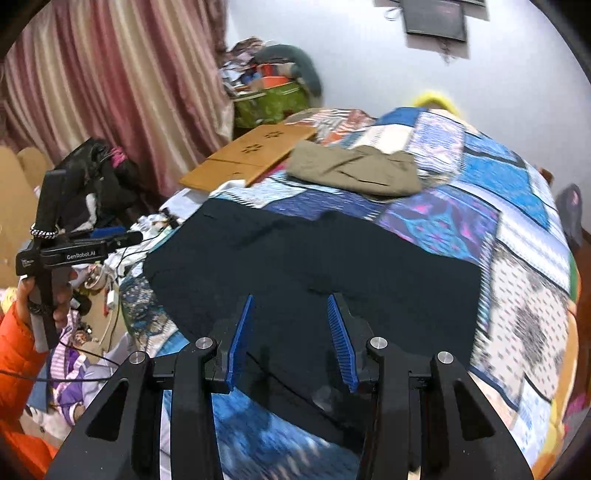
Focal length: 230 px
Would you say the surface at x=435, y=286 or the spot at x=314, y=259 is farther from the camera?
My answer is the spot at x=314, y=259.
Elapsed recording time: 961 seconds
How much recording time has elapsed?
The elapsed recording time is 961 seconds.
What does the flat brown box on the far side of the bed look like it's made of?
Cardboard
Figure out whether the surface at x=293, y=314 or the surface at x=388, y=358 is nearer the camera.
Looks like the surface at x=388, y=358.
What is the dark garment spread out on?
A bed with a patchwork-patterned cover
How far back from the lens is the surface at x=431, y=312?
Its depth is about 17.0 cm.
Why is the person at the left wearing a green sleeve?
The sleeve is actually orange, not green, and the photo doesn't show why they chose it.
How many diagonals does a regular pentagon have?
A regular pentagon has five diagonals.
